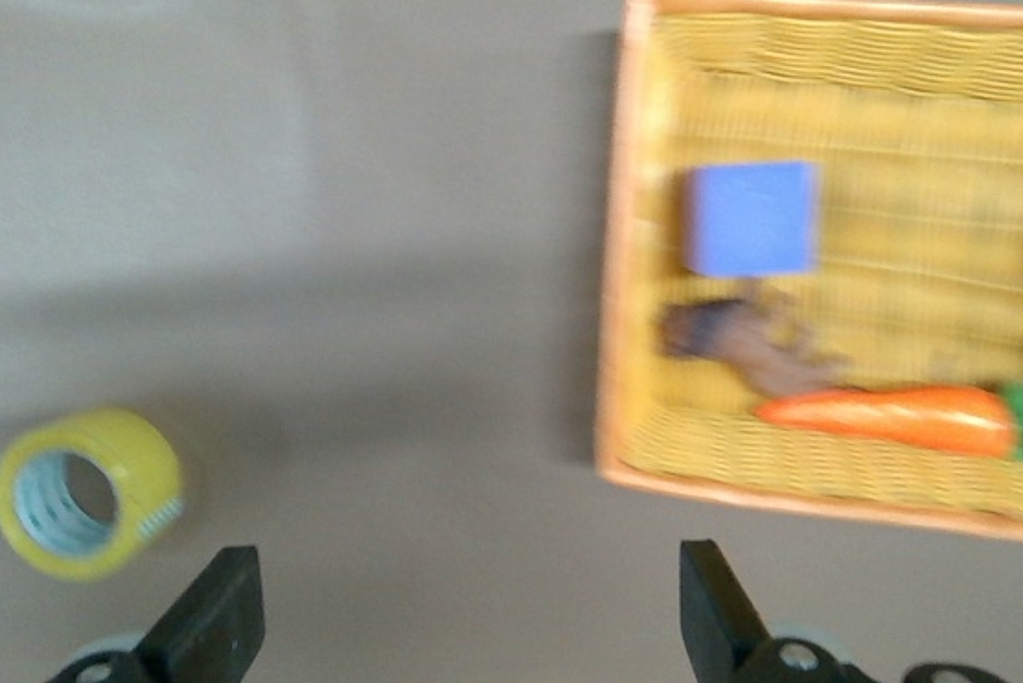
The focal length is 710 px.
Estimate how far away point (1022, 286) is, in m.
0.440
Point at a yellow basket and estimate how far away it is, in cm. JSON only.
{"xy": [944, 116], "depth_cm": 43.3}
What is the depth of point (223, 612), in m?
0.129
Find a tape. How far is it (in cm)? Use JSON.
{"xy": [65, 540], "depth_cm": 51.0}
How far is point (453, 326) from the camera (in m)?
0.484
